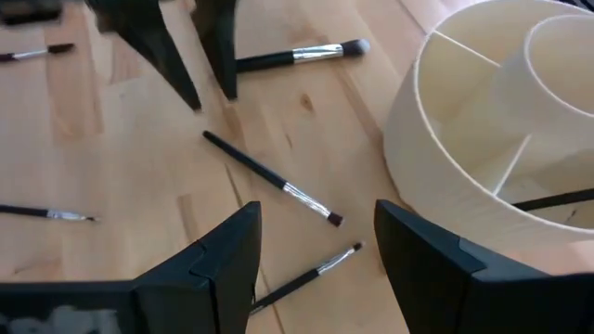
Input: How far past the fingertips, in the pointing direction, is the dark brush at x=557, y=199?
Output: 0.057 meters forward.
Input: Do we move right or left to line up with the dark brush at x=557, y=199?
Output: Looks like right.
